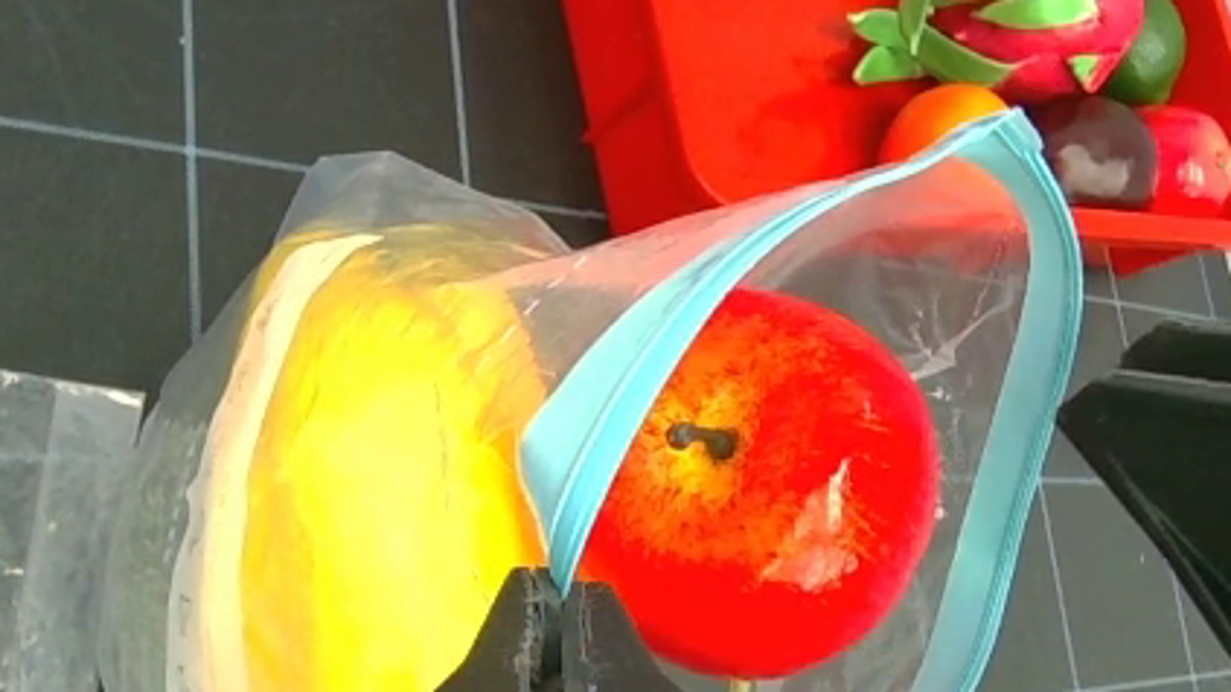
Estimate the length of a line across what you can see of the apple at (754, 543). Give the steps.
Actual size ≈ 7.3 cm
Edges: (693, 666), (861, 330)
Apparent size = √((861 - 693)² + (666 - 330)²) = 376 px
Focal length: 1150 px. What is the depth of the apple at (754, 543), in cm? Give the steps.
Distance from the camera = focal length × actual size / apparent size = 1150 × 7.3 / 376 = 22.3 cm
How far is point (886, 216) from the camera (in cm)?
22.4
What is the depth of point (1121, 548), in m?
0.615
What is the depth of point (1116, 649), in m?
0.592
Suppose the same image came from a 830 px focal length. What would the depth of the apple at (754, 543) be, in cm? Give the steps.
Distance from the camera = focal length × actual size / apparent size = 830 × 7.3 / 376 = 16.1 cm
